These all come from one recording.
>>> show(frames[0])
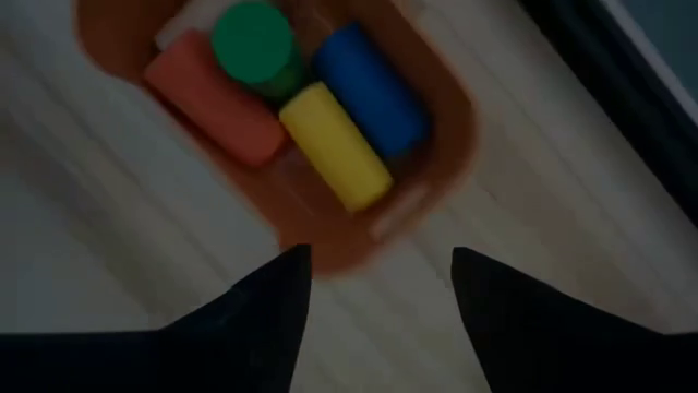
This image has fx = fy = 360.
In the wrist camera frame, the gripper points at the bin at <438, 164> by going up.
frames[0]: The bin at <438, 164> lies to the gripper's right.
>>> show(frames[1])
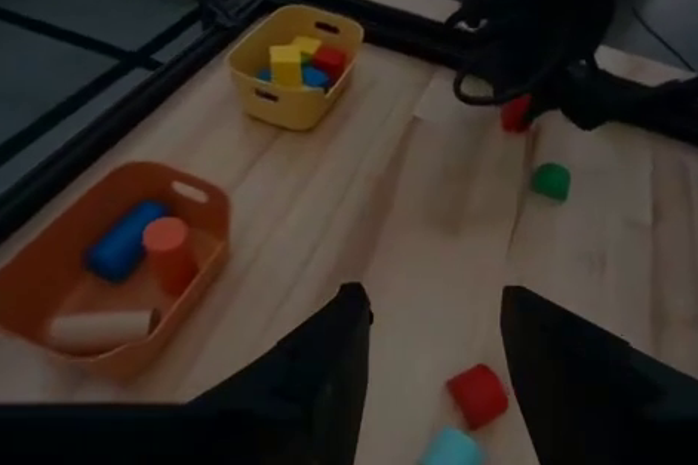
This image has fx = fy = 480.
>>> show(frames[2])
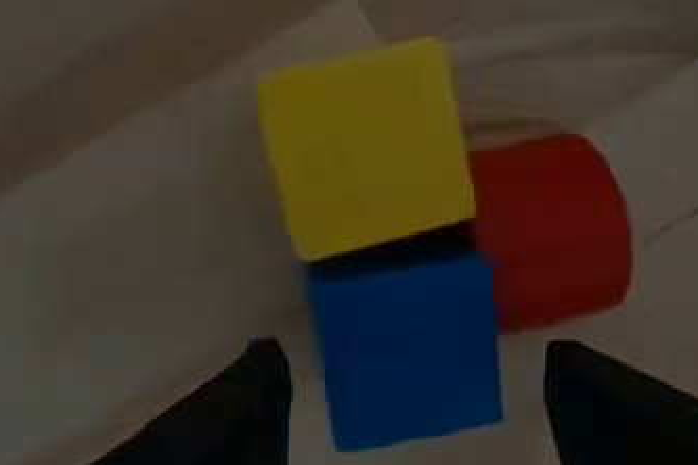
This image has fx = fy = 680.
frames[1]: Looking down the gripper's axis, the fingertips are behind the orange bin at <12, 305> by 17.3 cm.
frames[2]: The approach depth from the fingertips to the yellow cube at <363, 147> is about 0.7 cm.
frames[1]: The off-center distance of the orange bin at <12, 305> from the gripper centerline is 26.0 cm left.
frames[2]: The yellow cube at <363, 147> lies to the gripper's left.
